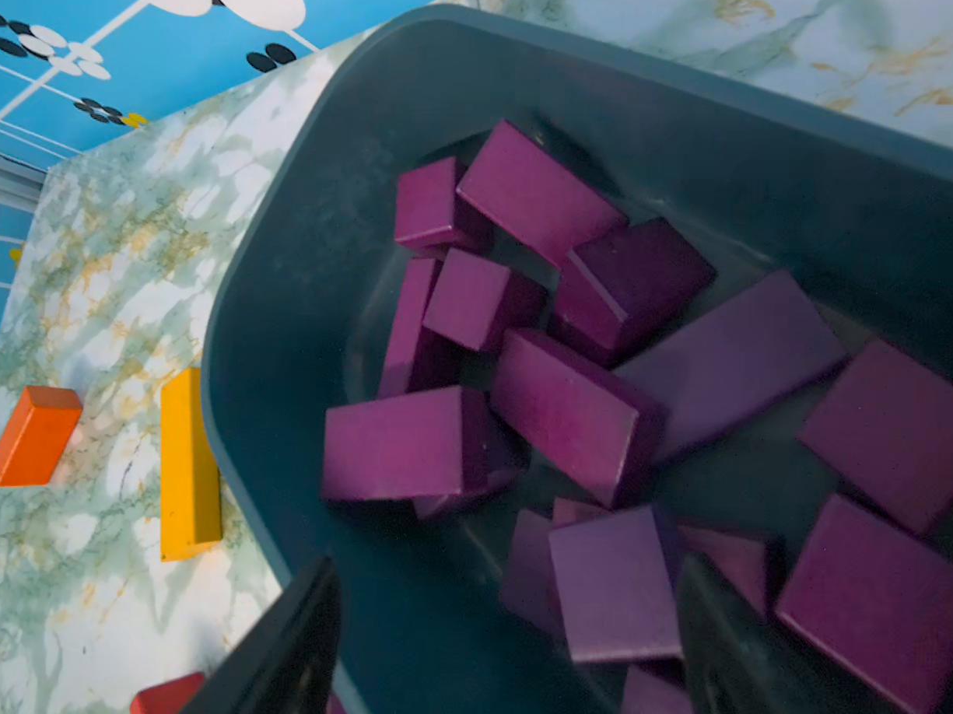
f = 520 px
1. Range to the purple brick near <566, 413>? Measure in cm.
15 centimeters, roughly.
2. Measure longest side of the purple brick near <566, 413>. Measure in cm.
Maybe 5 centimeters.
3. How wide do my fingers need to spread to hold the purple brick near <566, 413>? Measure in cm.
I'd say 3 centimeters.
